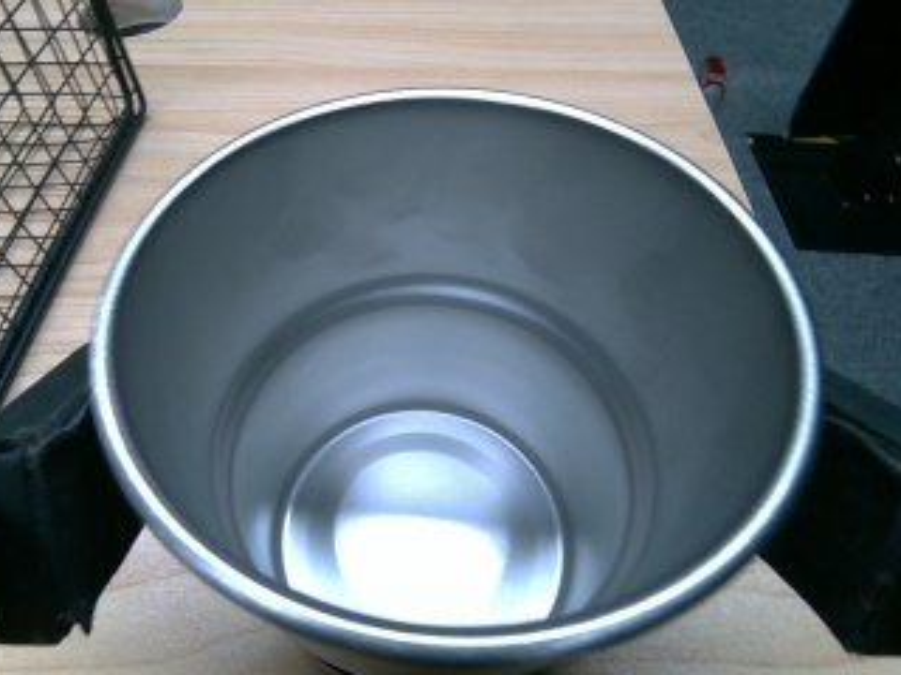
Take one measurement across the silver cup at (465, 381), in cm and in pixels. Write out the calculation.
Real size: about 6.9 cm
Edges: (94, 381), (815, 381)
Apparent size = 815 - 94 = 721 px
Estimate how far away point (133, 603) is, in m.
0.13
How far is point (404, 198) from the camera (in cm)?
9.9
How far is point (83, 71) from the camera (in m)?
0.26
